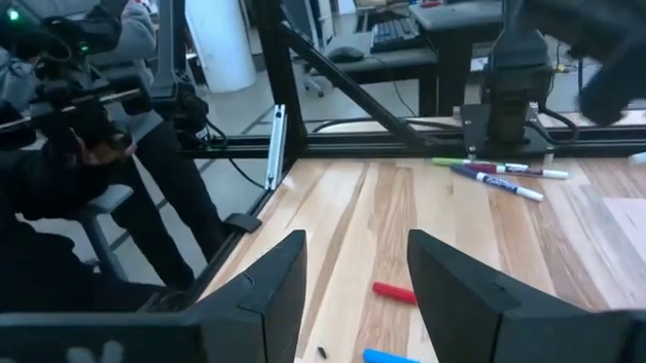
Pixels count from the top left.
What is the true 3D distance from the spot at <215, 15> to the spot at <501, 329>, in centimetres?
Close to 425.1 cm.
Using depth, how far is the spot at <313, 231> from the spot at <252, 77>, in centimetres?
~405.2 cm
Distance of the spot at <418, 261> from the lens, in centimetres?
9.5 cm, roughly.
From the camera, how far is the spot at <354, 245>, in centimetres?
Its depth is about 41.1 cm.
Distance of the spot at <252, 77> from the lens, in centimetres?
It's about 416.3 cm away.
